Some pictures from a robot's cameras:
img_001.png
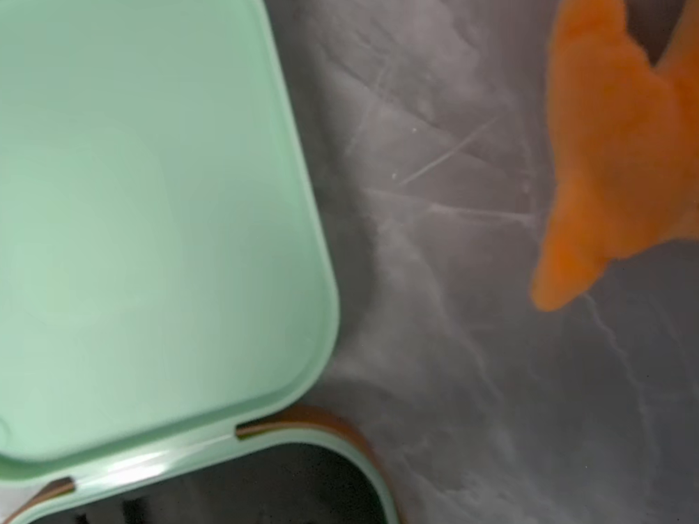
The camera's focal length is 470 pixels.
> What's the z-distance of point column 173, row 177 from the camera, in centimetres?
10.9 cm
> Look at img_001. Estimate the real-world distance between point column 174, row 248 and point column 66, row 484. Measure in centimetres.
6.5 cm
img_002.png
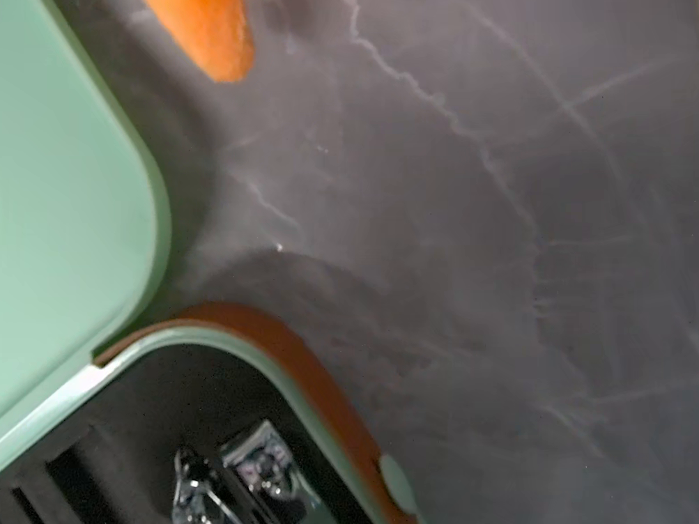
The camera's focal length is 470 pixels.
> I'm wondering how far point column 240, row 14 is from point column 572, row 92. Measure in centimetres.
6.4 cm
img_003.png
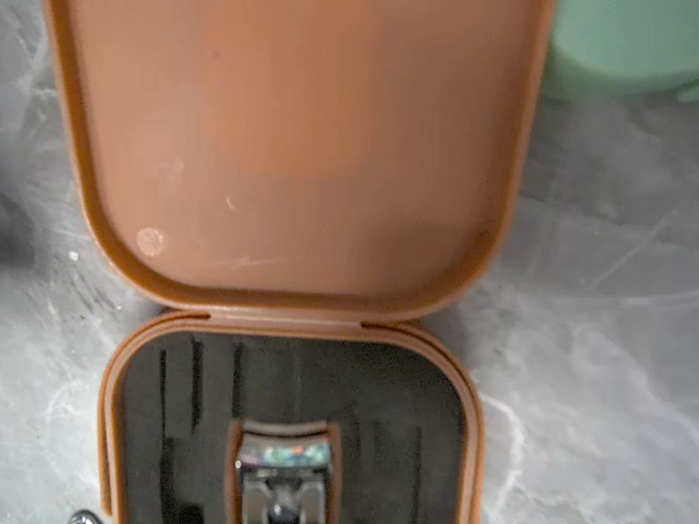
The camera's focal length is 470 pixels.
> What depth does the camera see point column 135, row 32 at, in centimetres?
10.8 cm
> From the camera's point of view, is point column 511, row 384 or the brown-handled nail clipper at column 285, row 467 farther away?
point column 511, row 384
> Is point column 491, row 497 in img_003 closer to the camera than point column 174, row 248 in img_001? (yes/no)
no
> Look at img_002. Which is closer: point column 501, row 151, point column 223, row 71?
point column 223, row 71
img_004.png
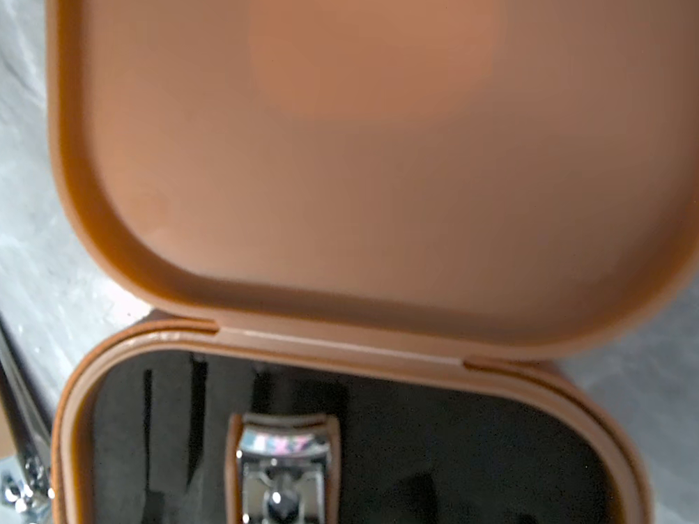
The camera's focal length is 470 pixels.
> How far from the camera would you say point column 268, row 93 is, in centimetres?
8.3 cm
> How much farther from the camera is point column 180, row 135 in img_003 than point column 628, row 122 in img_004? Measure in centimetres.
2.6 cm
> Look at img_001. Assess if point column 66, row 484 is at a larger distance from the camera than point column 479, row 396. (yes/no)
no
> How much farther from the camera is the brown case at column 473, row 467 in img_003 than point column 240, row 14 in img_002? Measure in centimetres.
5.9 cm
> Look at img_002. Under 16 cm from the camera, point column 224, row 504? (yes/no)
yes
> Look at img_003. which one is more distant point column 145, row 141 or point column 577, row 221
point column 577, row 221
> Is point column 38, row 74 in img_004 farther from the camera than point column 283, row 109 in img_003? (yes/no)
no
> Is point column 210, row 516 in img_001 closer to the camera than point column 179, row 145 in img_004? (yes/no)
no
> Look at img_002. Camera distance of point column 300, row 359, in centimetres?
10.1 cm
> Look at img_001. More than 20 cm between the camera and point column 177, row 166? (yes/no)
no
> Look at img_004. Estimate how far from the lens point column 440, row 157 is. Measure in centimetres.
8.6 cm
